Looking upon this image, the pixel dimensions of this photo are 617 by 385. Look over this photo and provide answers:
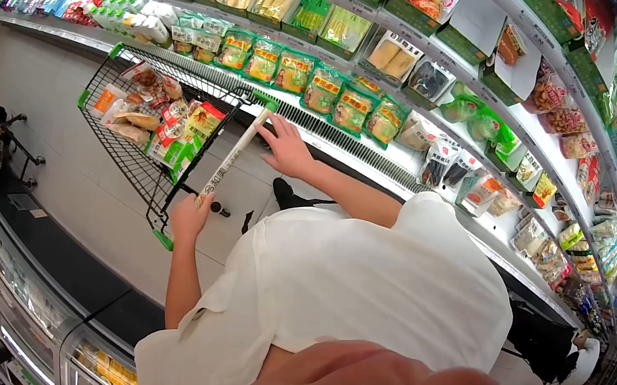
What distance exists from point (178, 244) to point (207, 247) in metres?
1.126

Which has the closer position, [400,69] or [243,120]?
[400,69]

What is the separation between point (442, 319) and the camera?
0.652 ft

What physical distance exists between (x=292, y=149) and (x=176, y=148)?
765 millimetres

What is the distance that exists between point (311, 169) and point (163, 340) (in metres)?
0.495

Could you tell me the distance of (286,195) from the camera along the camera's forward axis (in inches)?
64.37

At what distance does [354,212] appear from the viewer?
0.617 meters

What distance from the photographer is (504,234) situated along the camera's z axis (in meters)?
1.383

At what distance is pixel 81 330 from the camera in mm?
776

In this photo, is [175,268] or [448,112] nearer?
[175,268]

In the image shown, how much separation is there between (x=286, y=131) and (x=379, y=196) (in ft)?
0.951

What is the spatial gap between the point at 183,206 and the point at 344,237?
509 mm

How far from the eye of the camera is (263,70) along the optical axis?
111.4cm

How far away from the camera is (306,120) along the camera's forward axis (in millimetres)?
1183

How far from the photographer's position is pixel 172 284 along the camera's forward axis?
0.506 meters

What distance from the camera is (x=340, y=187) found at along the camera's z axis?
0.621m

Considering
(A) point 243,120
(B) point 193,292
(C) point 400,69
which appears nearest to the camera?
(B) point 193,292

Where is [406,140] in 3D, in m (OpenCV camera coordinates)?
(0.480, -0.248, 1.190)

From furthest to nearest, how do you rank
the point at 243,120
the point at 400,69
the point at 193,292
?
the point at 243,120, the point at 400,69, the point at 193,292

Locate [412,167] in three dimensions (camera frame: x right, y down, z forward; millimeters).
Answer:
(525, -126, 1247)

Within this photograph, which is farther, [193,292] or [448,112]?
[448,112]

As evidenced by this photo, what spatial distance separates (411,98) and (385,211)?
46.7 centimetres

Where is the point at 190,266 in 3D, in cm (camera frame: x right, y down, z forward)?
(-28.0, 18.0, 56.5)
